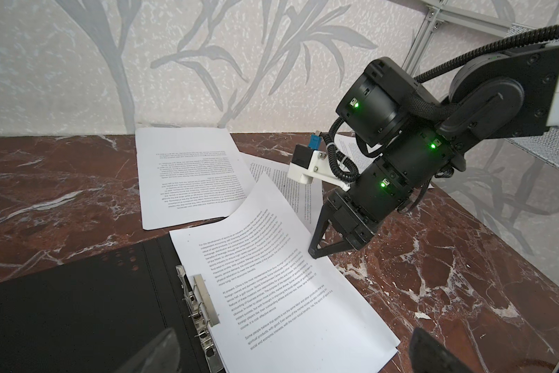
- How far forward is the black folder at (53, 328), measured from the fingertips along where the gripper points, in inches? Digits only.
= 4.5
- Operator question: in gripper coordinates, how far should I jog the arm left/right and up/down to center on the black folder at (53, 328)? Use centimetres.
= left by 25.7, down by 13.4
